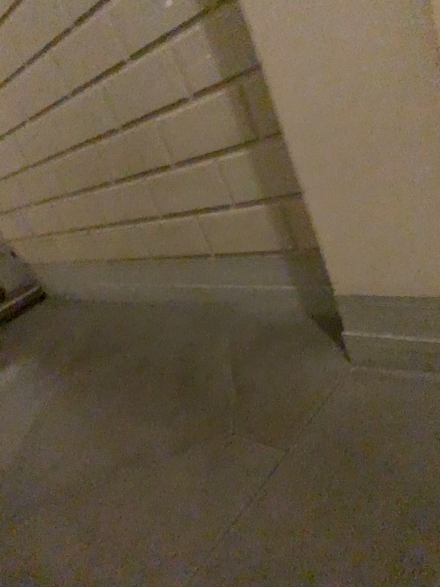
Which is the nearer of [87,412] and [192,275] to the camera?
[87,412]

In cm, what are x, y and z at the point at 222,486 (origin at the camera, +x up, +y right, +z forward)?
(-70, 1, 171)

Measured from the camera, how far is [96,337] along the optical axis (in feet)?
11.5

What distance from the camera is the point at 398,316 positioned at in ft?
5.76

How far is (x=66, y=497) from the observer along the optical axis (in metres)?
1.99

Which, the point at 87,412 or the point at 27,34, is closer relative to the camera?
the point at 87,412

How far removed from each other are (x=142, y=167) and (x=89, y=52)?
2.13 feet

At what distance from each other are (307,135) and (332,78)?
0.68 ft

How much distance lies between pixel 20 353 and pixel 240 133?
8.48 ft

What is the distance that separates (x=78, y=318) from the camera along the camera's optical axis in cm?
402

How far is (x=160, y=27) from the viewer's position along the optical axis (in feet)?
7.18

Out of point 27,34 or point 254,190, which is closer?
point 254,190

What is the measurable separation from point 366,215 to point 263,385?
91cm

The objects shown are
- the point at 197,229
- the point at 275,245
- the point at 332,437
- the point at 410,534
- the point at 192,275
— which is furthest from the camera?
the point at 192,275

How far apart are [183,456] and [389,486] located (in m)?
0.82

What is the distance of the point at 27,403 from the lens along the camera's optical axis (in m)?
2.95

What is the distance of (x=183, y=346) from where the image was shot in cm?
283

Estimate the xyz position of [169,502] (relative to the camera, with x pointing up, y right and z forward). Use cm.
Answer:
(-77, -18, 174)

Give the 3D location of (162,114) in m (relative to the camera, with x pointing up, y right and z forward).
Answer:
(0.88, -0.29, 2.48)

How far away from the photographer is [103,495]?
6.26 ft

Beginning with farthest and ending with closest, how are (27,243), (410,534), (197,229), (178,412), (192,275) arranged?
(27,243)
(192,275)
(197,229)
(178,412)
(410,534)

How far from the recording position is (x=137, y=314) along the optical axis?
11.7 ft

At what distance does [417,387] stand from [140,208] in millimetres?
1982
